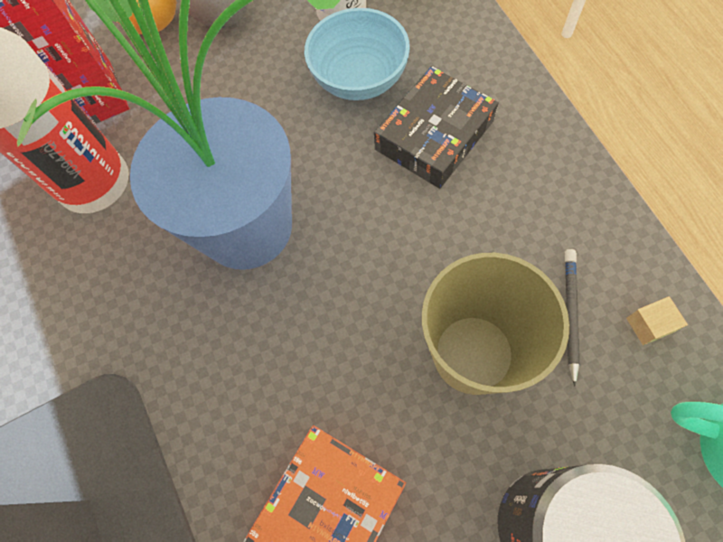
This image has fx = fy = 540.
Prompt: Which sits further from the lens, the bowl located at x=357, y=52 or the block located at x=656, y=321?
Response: the bowl

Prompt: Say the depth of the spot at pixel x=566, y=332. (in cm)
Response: approximately 32.1 cm

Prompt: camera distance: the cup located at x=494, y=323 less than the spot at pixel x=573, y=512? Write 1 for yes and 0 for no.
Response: 0

